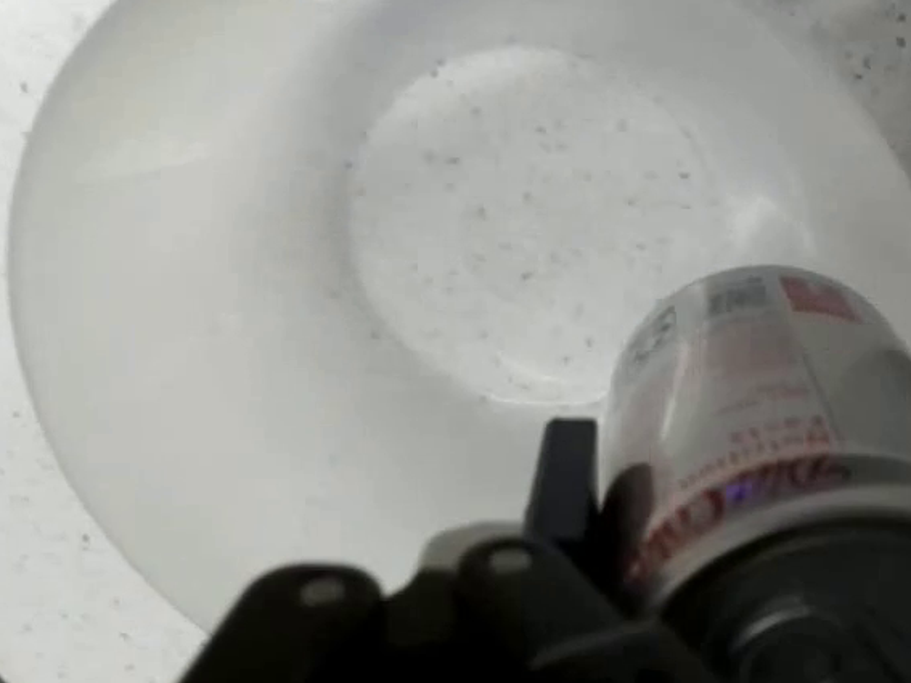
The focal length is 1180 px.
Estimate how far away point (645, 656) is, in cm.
10.0
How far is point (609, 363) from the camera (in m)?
0.333
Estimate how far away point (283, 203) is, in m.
0.302
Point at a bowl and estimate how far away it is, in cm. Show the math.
Position in the image: (220, 267)
Edge pixels: (17, 356), (827, 66)
Size in pixels = √((827 - 17)² + (356 - 66)²) = 860 px
Physical size ≈ 19.5 cm
Depth = focal length × physical size / size in pixels = 1180 × 19.5 / 860 = 26.8 cm
